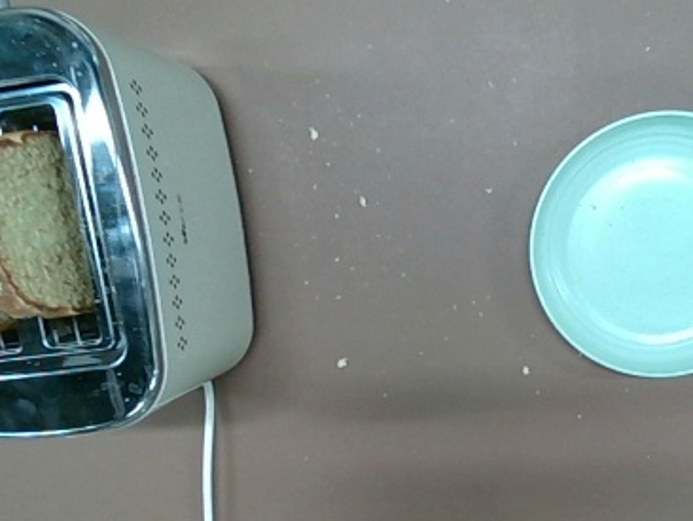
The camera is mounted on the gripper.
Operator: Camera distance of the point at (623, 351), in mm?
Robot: 544 mm
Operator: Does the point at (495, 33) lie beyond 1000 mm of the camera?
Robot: no
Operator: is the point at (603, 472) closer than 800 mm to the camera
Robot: yes
